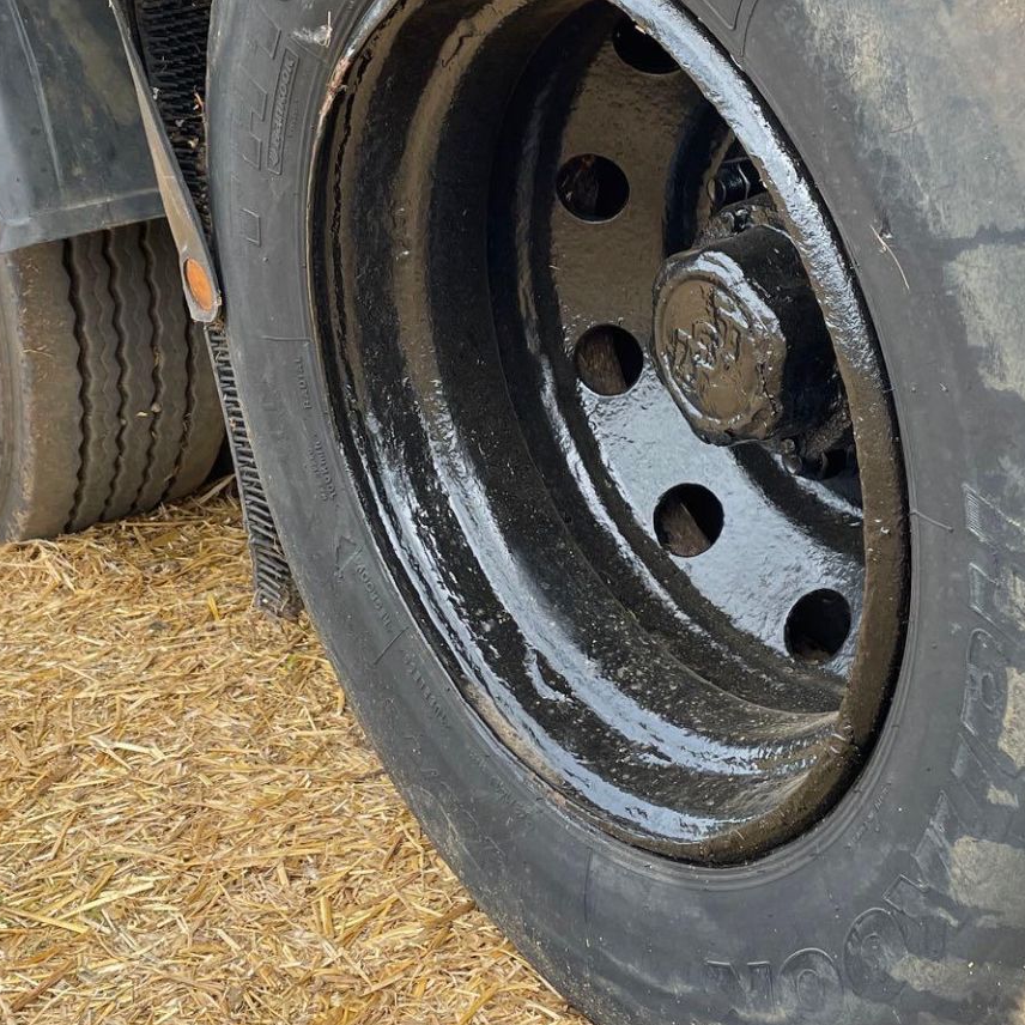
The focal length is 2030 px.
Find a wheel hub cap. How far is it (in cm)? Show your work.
Pixel: (739, 337)
Edge pixels: (728, 214), (756, 440)
Apparent size = √((756 - 728)² + (440 - 214)²) = 228 px
Physical size ≈ 13.6 cm
Distance = focal length · physical size / apparent size = 2030 · 13.6 / 228 = 121.1 cm
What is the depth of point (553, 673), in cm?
144.9
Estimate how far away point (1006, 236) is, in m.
0.947
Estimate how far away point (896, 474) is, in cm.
104.2
